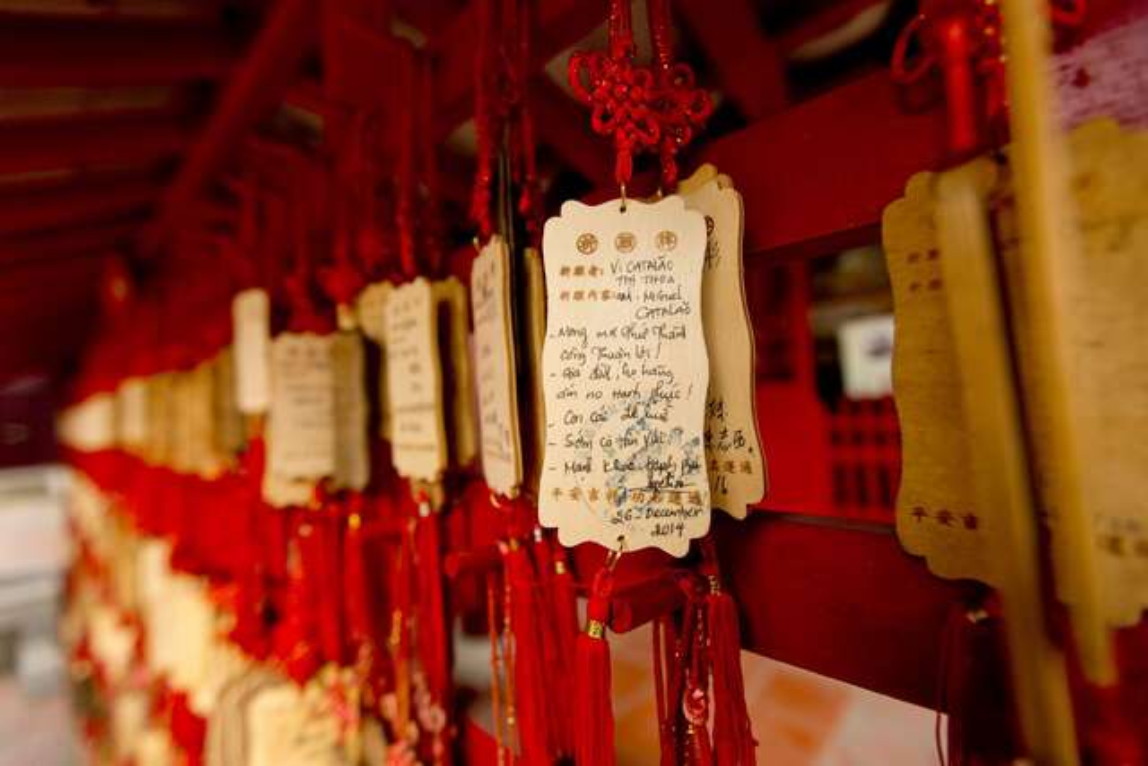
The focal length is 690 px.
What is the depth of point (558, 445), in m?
0.234
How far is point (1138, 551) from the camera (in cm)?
17.1
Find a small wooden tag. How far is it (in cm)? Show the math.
Location: (930, 399)
Endpoints: (908, 183), (951, 574)
Apparent span = sqrt((951 - 908)**2 + (574 - 183)**2) = 393 px
True span ~ 11.8 cm
Depth = focal length * true span / apparent span = 690 * 11.8 / 393 = 20.7 cm
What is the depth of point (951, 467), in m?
0.204
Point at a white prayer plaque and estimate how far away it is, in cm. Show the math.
Location: (625, 375)
Endpoints: (625, 548), (628, 203)
Apparent span = sqrt((628 - 625)**2 + (548 - 203)**2) = 345 px
True span ~ 11.5 cm
Depth = focal length * true span / apparent span = 690 * 11.5 / 345 = 23.0 cm
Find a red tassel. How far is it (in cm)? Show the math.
Location: (558, 637)
Endpoints: (540, 528), (565, 754)
Apparent span = sqrt((565 - 540)**2 + (754 - 528)**2) = 227 px
True span ~ 9.0 cm
Depth = focal length * true span / apparent span = 690 * 9.0 / 227 = 27.4 cm
